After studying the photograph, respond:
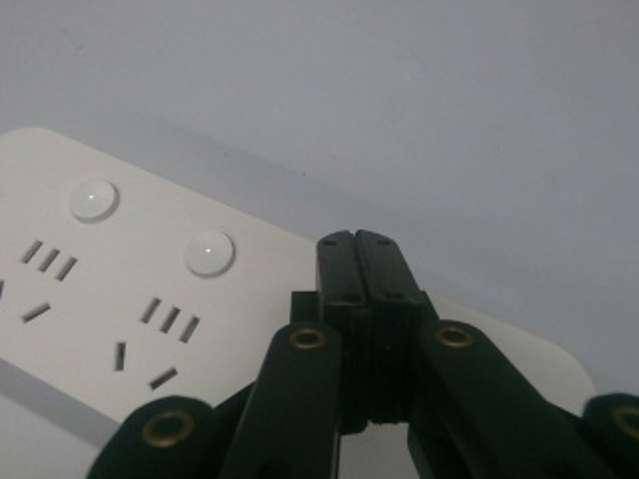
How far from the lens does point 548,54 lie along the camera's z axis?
209 mm

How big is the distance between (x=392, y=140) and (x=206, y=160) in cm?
7.8

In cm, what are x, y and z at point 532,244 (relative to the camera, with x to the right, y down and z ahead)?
(8.2, 0.2, 16.9)

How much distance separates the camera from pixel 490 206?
17.5 centimetres

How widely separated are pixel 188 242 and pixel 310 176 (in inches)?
2.57

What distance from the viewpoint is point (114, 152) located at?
17.6 centimetres

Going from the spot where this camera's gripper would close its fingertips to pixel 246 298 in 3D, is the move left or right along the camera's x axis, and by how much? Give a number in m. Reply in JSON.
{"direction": "left", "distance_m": 0.026}

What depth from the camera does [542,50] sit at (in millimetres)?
210

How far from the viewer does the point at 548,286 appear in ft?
0.534

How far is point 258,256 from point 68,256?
0.056m

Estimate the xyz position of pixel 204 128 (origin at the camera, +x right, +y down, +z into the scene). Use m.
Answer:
(-0.049, -0.047, 0.182)

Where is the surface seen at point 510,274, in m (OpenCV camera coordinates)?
(0.071, 0.013, 0.164)

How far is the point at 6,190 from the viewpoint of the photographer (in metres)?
0.131

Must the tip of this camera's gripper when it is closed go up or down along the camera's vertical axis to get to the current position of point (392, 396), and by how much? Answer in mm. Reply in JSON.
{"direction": "down", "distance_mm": 20}

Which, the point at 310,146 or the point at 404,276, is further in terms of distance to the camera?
the point at 310,146

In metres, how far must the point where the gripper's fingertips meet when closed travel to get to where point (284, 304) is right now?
0.020

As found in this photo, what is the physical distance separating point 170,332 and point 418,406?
0.236 feet

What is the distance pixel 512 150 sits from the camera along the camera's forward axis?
18.6 cm

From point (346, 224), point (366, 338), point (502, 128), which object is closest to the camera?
point (366, 338)

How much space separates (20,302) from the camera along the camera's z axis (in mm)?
118

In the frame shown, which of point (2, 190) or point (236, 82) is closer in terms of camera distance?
point (2, 190)

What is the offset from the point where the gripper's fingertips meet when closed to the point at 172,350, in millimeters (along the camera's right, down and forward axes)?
(-44, 21, 2)

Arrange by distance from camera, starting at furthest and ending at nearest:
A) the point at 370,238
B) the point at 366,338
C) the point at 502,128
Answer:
1. the point at 502,128
2. the point at 370,238
3. the point at 366,338

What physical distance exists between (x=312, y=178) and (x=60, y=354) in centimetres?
10.7

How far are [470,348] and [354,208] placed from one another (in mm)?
106

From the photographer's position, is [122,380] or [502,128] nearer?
[122,380]

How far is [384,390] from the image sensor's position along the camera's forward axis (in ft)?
0.257
